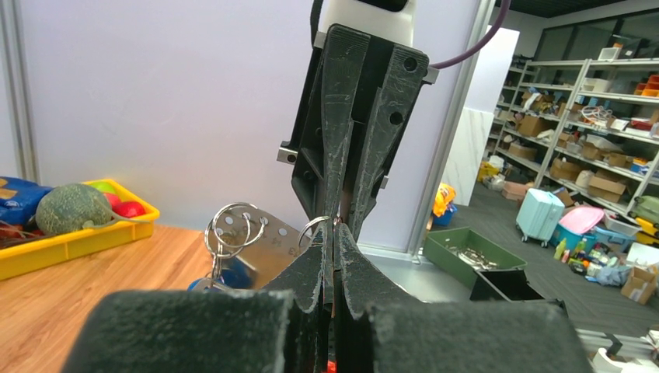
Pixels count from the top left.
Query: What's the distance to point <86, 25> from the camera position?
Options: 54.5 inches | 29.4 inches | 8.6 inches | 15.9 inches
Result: 29.4 inches
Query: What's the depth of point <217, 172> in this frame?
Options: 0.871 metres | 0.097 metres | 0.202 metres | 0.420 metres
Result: 0.871 metres
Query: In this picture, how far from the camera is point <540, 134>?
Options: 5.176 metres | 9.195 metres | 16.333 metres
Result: 5.176 metres
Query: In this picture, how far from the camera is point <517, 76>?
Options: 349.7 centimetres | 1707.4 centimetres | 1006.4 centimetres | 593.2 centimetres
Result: 593.2 centimetres
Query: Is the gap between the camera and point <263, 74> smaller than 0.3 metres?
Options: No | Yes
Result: No
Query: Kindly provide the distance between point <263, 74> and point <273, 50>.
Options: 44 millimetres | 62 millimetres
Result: 62 millimetres
